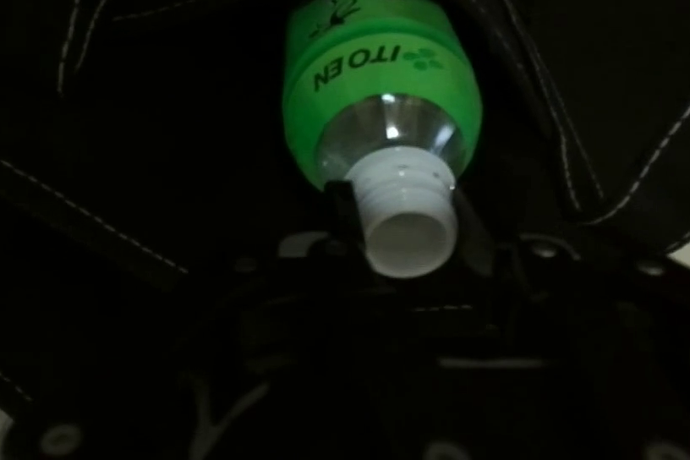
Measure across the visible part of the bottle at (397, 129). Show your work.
Real span ~ 5.9 cm
Opposite edges: (284, 122), (478, 134)
Apparent span = sqrt((478 - 284)**2 + (134 - 122)**2) = 194 px
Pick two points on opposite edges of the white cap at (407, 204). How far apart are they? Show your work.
Real span ~ 3.5 cm
Opposite edges: (392, 147), (426, 273)
Apparent span = sqrt((426 - 392)**2 + (273 - 147)**2) = 131 px
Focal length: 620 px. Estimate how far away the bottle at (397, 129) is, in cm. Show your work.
Depth = focal length * real span / apparent span = 620 * 5.9 / 194 = 18.9 cm
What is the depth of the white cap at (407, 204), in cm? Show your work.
Depth = focal length * real span / apparent span = 620 * 3.5 / 131 = 16.6 cm
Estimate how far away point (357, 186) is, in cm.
16.8
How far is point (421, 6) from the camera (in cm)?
20.1
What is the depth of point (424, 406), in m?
0.08
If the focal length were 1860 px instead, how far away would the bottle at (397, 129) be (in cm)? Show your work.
Depth = focal length * real span / apparent span = 1860 * 5.9 / 194 = 56.6 cm
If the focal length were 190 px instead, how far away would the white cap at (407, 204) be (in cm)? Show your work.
Depth = focal length * real span / apparent span = 190 * 3.5 / 131 = 5.1 cm
